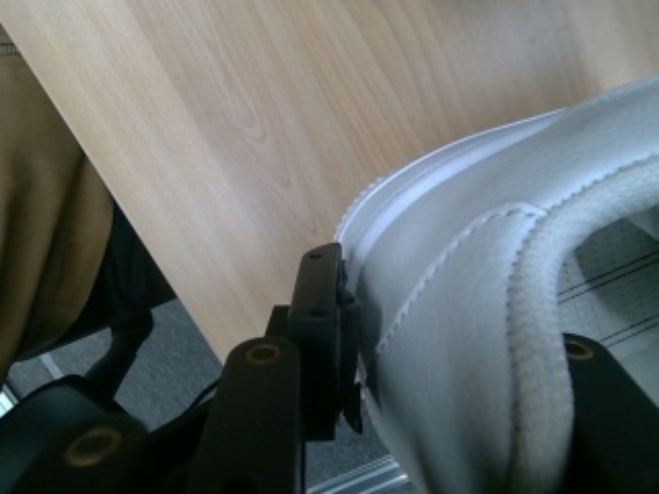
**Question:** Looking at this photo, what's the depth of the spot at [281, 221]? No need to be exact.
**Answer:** 34 centimetres.

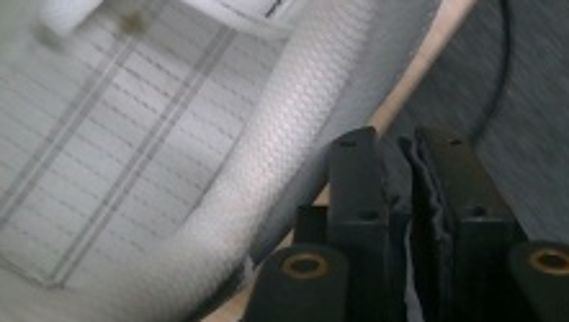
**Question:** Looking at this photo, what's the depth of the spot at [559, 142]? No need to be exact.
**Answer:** 86 centimetres.

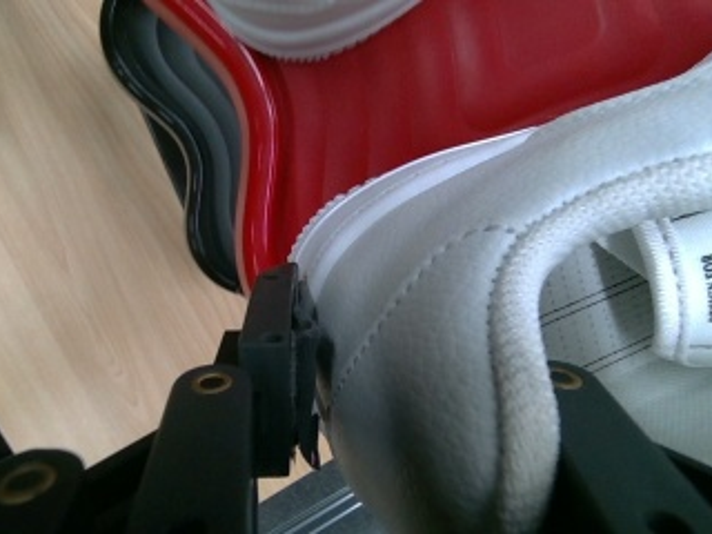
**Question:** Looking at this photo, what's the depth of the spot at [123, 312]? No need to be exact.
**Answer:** 47 centimetres.

